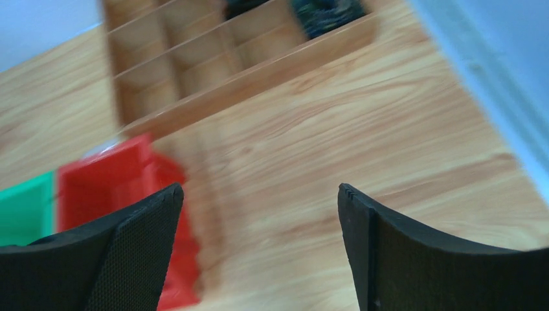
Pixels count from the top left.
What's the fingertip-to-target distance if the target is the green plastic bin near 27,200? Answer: around 34.9cm
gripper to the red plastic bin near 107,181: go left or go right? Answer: left
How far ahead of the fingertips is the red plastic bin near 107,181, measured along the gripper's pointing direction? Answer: around 11.6cm
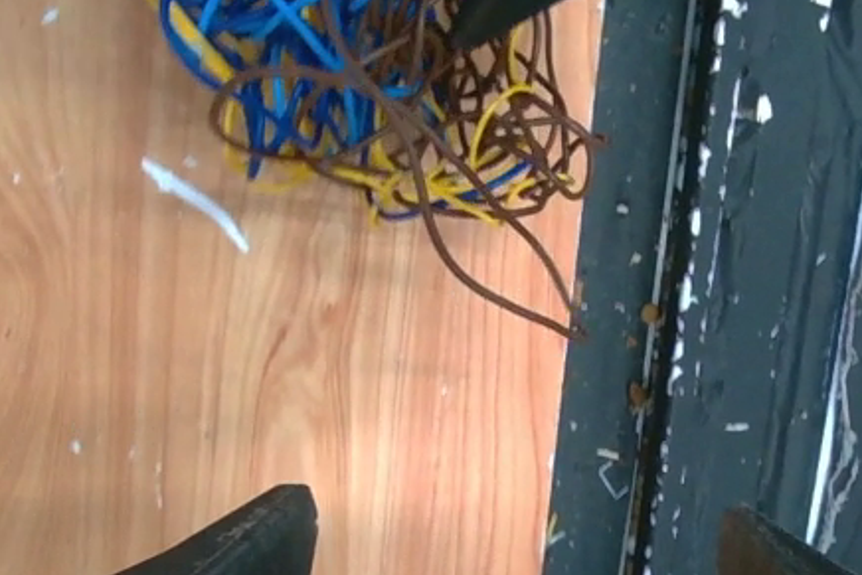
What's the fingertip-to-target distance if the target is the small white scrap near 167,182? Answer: around 14.1cm
